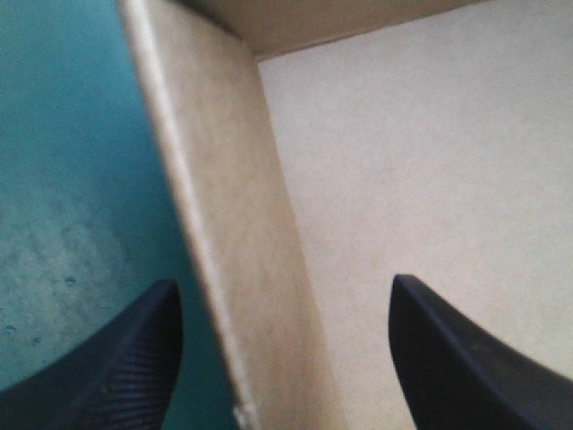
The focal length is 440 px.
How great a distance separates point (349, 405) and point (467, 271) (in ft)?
0.247

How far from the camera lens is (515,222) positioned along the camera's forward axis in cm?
18.4

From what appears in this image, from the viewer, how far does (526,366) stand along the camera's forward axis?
7.6 cm

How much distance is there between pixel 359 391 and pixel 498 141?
4.65 inches

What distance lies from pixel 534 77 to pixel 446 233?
69mm

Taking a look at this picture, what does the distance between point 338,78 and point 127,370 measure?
0.405 feet

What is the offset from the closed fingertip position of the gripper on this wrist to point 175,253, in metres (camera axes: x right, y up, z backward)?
(-0.044, 0.008, -0.054)

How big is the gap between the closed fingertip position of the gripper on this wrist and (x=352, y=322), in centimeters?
7.2

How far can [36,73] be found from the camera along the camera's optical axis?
0.157m

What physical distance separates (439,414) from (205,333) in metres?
0.112

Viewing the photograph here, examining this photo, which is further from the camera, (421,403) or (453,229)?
(453,229)

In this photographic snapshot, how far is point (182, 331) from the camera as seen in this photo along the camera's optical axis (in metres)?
0.118

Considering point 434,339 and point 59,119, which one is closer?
point 434,339

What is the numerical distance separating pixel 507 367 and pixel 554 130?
0.450ft

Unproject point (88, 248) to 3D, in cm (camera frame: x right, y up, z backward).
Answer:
(-7.4, -2.1, -17.0)

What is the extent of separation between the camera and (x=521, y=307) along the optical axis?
19.0cm

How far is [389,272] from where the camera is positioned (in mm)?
181

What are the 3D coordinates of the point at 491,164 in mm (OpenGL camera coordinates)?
(83, 11, -178)

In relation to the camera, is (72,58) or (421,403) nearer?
(421,403)

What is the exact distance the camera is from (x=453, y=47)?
169 mm

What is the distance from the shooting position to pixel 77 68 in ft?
0.520

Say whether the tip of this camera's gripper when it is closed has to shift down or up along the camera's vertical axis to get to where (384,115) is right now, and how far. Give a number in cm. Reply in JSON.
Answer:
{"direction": "up", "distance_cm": 6.1}

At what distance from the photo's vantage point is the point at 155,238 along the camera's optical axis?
0.566 feet

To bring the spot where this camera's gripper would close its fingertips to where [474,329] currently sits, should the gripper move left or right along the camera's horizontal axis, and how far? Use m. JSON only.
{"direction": "right", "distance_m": 0.036}

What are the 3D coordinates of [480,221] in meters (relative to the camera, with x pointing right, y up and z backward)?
(0.080, -0.012, -0.182)
